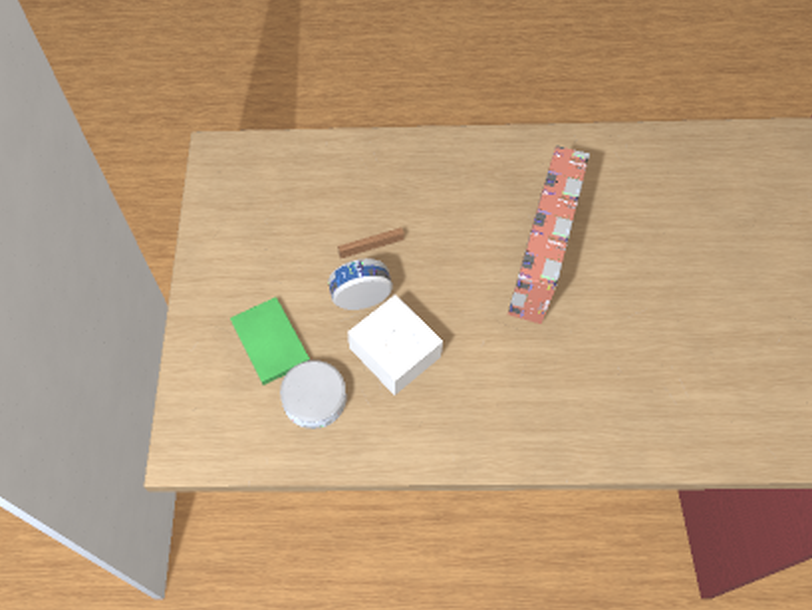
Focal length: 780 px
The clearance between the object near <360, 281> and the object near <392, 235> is 2.2 in.
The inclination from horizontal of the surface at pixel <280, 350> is 0°.
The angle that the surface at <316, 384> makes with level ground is 0°.
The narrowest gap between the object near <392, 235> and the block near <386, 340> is 4.3 in.
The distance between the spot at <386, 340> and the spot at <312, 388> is 4.5 in.
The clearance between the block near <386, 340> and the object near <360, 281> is 0.5 in.
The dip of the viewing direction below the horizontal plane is 62°.
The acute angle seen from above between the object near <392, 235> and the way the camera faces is 66°.
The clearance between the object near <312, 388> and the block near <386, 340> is 1.6 in.
